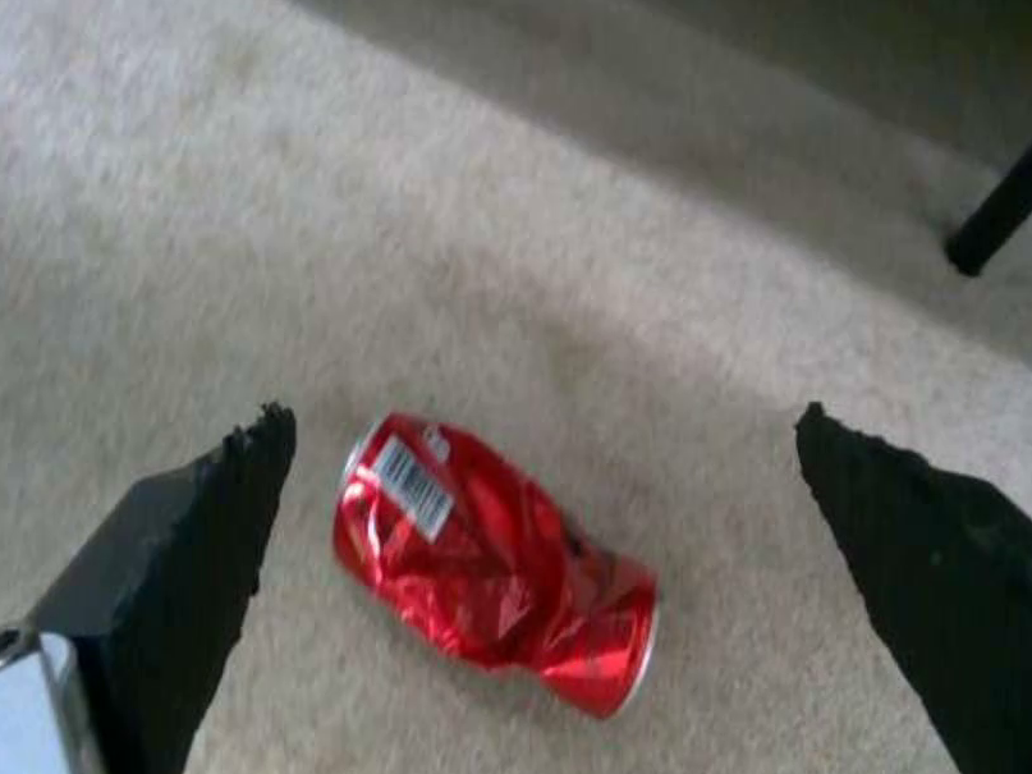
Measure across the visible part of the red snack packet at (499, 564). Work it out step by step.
Actual span ≈ 7.5 cm
Opposite edges: (436, 645), (551, 498)
Span in pixels = √((551 − 436)² + (645 − 498)²) = 187 px
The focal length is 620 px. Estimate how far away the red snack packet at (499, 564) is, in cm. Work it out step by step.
Depth = focal length × actual span / span in pixels = 620 × 7.5 / 187 = 24.9 cm
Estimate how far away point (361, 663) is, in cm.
26.2
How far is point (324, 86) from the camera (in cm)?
39.6
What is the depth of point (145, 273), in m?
0.321
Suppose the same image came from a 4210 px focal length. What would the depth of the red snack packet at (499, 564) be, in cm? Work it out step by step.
Depth = focal length × actual span / span in pixels = 4210 × 7.5 / 187 = 168.9 cm
